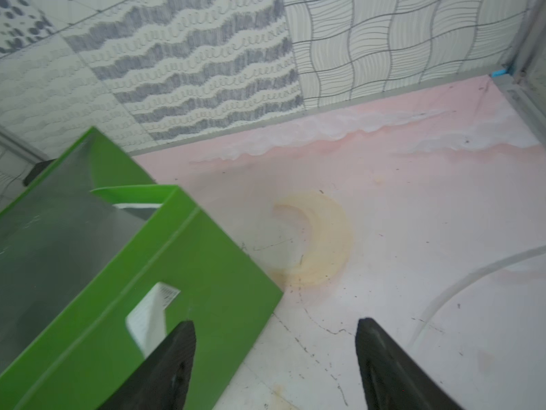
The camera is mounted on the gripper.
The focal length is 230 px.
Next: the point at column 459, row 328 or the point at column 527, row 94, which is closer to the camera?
The point at column 459, row 328.
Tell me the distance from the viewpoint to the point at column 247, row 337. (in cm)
28.2 centimeters.
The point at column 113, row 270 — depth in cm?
13.0 centimeters.
